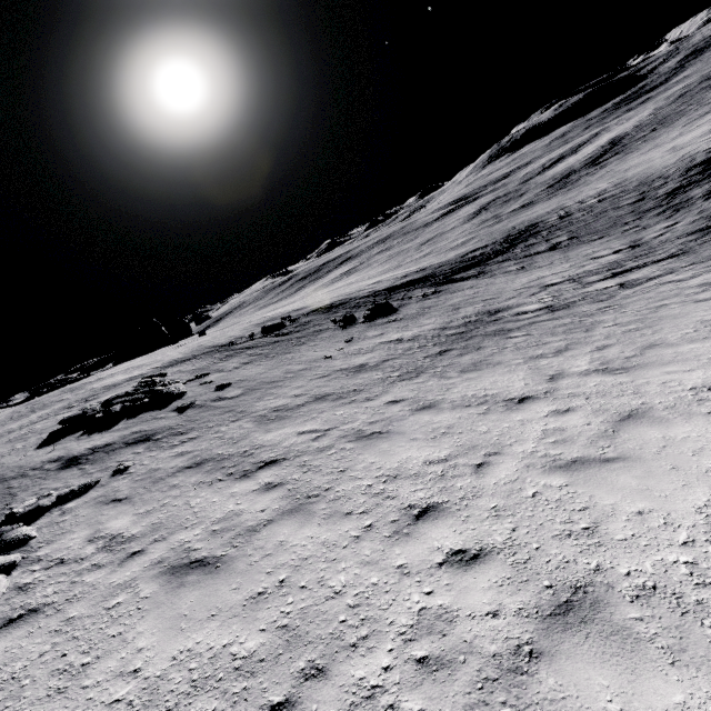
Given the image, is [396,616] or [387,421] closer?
[396,616]

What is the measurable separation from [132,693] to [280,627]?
1522 millimetres

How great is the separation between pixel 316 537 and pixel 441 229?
219 feet

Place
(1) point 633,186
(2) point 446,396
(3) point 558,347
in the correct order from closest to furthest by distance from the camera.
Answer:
1. (2) point 446,396
2. (3) point 558,347
3. (1) point 633,186

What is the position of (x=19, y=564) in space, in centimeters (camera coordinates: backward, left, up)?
(-647, 611, -381)

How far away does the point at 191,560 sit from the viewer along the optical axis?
543 cm

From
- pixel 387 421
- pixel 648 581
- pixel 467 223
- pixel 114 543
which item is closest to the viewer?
pixel 648 581

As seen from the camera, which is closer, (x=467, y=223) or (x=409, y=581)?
(x=409, y=581)

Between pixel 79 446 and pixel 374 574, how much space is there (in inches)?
508

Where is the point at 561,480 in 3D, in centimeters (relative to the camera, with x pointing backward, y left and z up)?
(-509, -295, -179)

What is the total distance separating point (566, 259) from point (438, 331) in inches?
488

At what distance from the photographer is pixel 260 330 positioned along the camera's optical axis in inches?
1137

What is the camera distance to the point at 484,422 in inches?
295

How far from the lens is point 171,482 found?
27.2 ft

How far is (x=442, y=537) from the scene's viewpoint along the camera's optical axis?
4.65m

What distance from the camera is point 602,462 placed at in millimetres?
5219

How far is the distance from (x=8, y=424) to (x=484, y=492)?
3045 cm

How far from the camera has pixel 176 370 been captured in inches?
856

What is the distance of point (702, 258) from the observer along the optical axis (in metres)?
15.2

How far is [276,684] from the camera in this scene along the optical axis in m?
3.34

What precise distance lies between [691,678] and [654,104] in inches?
3613

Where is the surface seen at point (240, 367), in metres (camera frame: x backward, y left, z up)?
(-19.20, 6.21, -0.63)

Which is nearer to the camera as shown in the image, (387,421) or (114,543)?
(114,543)
